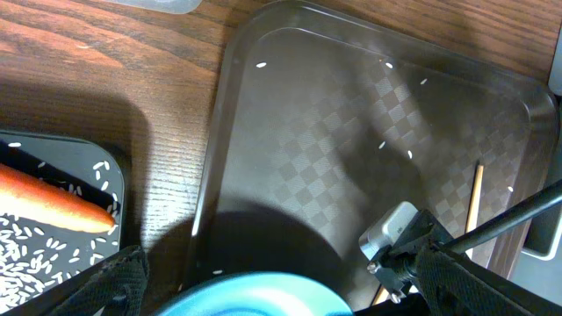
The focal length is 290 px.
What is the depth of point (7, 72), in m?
0.172
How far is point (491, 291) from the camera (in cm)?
6.4
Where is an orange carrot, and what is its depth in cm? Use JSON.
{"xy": [53, 197], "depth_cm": 17.2}
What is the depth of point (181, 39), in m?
0.189
